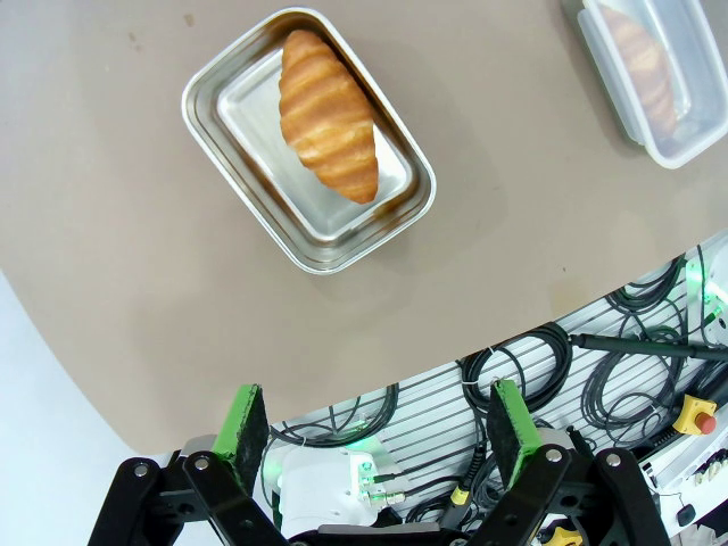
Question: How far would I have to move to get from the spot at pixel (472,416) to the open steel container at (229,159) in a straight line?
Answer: 53.0 centimeters

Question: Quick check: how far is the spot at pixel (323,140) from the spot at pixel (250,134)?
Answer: 7.9 centimeters

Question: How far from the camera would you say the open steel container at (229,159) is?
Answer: 32.1 centimeters

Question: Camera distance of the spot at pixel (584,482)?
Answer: 8.4 centimeters

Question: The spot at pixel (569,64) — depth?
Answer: 29.9 centimeters

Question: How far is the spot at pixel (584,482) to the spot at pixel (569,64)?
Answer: 34.8 centimeters

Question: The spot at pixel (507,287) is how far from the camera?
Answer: 38.8 centimeters

